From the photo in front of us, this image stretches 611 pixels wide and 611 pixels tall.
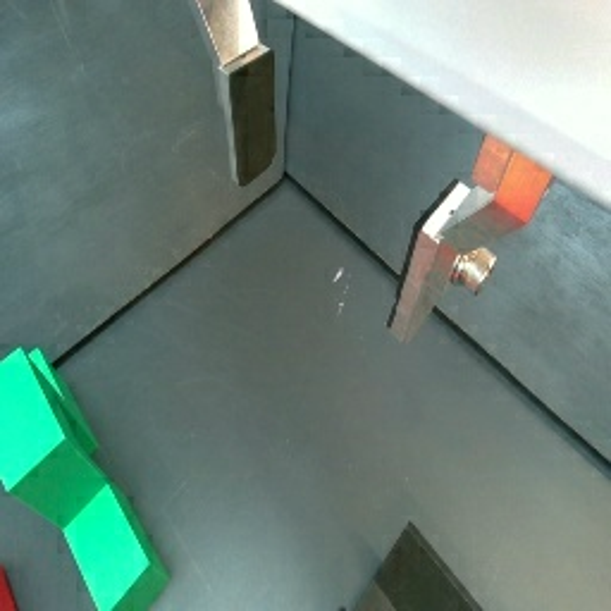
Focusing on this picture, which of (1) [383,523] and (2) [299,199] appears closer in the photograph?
(1) [383,523]

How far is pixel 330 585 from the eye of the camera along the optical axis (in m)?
0.252

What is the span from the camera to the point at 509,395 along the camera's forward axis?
318mm

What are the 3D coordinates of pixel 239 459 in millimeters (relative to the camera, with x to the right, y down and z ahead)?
(-46, 89, 292)

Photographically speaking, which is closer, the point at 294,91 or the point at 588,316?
the point at 588,316

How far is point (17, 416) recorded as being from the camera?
200 millimetres

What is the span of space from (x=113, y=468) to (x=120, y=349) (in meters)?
0.084

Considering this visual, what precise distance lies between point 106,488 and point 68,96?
0.245 m

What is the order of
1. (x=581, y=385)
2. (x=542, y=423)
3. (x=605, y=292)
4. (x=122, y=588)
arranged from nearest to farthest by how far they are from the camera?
(x=122, y=588)
(x=605, y=292)
(x=581, y=385)
(x=542, y=423)

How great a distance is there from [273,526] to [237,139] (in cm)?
20.3

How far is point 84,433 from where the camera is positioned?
0.921 feet

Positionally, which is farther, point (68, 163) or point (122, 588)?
point (68, 163)

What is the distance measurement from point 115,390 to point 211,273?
0.397ft

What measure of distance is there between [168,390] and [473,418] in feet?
0.844

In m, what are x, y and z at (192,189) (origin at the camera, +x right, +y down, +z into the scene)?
(-0.108, -0.090, 0.378)

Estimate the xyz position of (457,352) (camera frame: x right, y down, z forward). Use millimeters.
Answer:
(144, 30, 338)

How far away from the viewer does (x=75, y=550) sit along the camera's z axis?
8.70 inches

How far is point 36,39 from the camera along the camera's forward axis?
0.977ft

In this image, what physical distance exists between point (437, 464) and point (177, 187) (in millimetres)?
303

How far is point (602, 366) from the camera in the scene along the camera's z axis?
274 mm

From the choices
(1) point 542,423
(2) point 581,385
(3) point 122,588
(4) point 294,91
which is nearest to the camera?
(3) point 122,588

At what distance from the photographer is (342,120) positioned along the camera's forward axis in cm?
38.9

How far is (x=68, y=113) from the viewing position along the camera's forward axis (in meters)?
0.315
